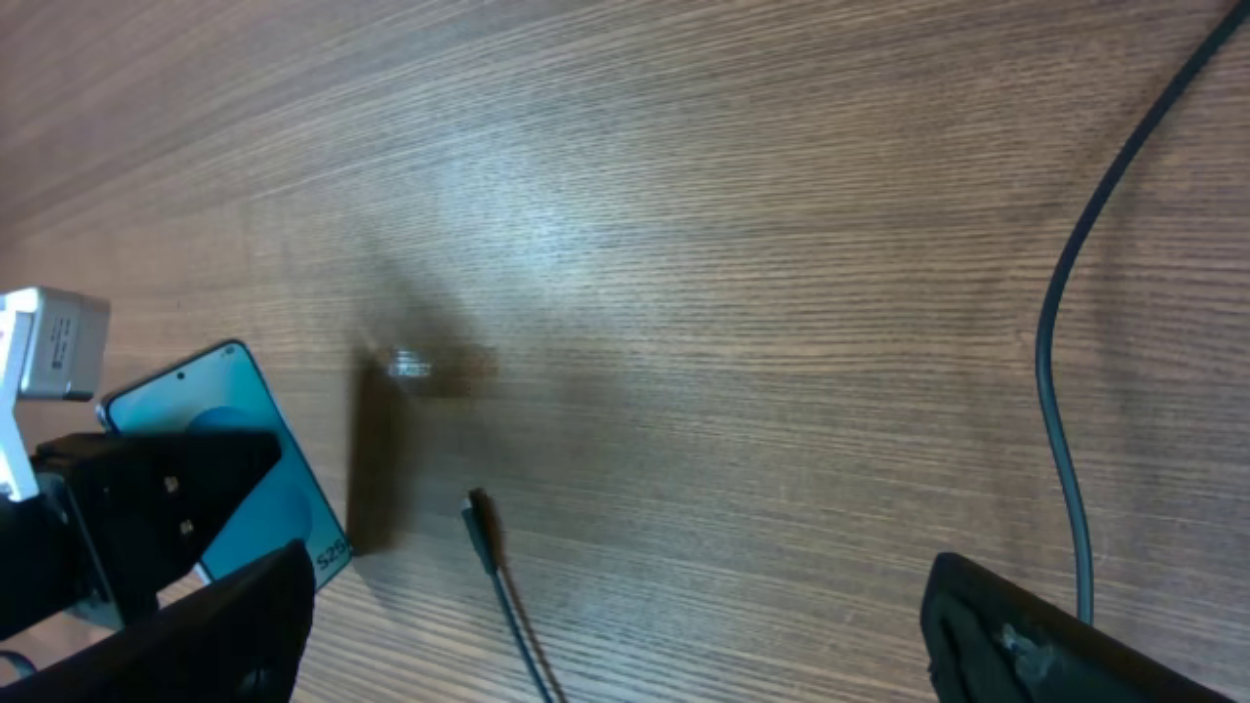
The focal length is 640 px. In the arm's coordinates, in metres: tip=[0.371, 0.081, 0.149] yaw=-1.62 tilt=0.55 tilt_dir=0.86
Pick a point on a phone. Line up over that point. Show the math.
Phone: pixel (202, 397)
Spot straight below the gripper: (807, 405)
Error right in the image ~ -0.261 m
Error up in the image ~ -0.009 m
Image right, in the arm's axes = (cos(yaw), sin(yaw)) = (cos(-1.62), sin(-1.62)) = (-0.049, -0.999)
Image up, in the arm's axes = (-sin(yaw), cos(yaw)) = (0.999, -0.049)
Move = error right * image right + error up * image up = -0.261 * (-0.049, -0.999) + (-0.009) * (0.999, -0.049) = (0.004, 0.261) m
Target = tip + move = (0.371, 0.081) + (0.004, 0.261) = (0.375, 0.342) m
Length of the move = sqrt(0.004**2 + 0.261**2) = 0.261 m
Lined up before the move (within 0.02 m)? 0.261 >= 0.02, so no
